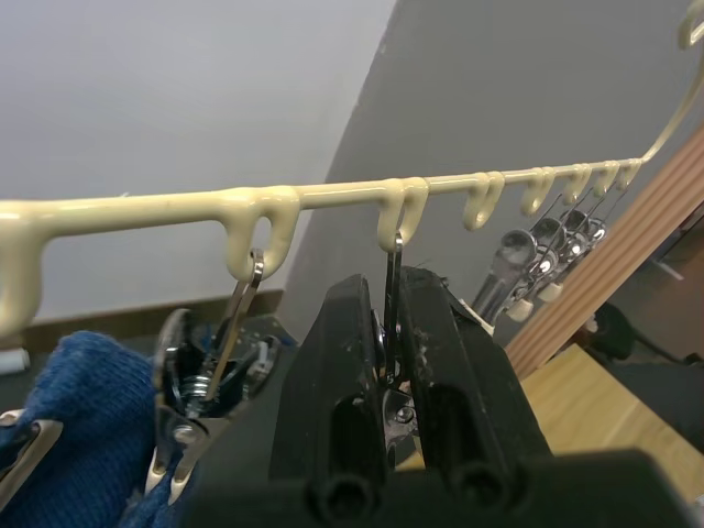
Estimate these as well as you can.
> Say how much deeper the spot at pixel (188, 452) sits than the metal clip @ (389, 297). In centimeters, please. Number only.
2.2
> Out of the spot at pixel (91, 417) and the spot at pixel (365, 376), which one is the farther away?
spot at pixel (91, 417)
> Less than 4 cm between the lens and the spot at pixel (428, 298)? True or false?
false
> Less than 30 cm between the lens and the spot at pixel (108, 363)? True or false?
true
> What is the true 3D distance from the spot at pixel (188, 452) to the metal clip @ (389, 297)? In centimeters, please. Number only.
6.9
> At what distance from the camera does the spot at pixel (322, 160) appear? In centimeters, please. Number only.
97.1
> Between the spot at pixel (108, 363) and the spot at pixel (322, 160), what's the distance? In centimeters, please. Number only.
89.1
